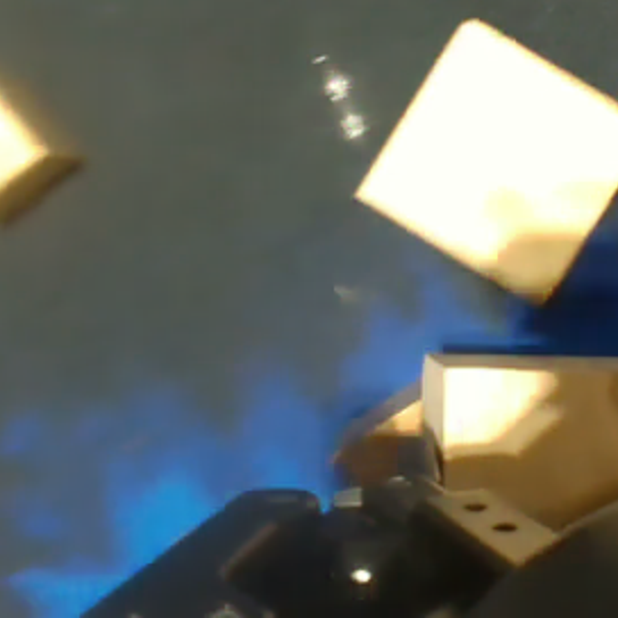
Question: With the gripper fingers opening to 30 mm, is the block seen at 514,148 too wide to fit between them? Return a boolean.
Answer: True

Question: Which way does the block seen at 514,148 need to move, left or right, to be horizontally centred in the photo?
Answer: left

